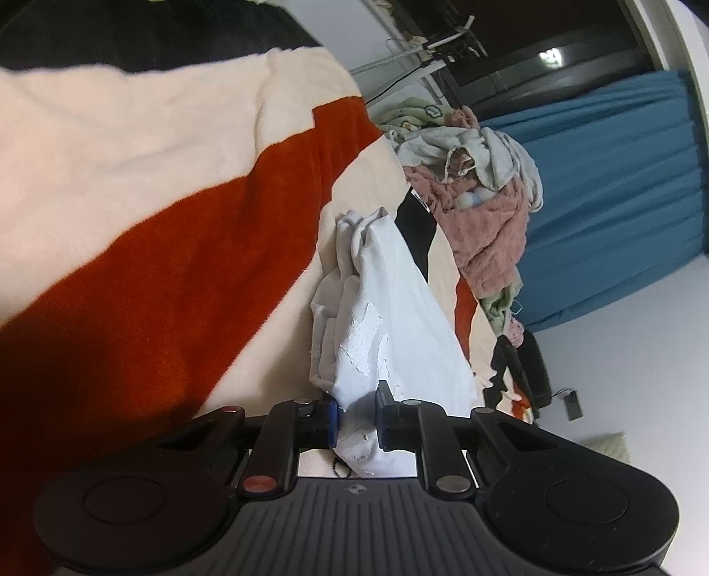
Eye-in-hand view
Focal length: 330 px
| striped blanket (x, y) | [155, 222] |
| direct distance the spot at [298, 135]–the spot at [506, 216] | 40.4 inches |
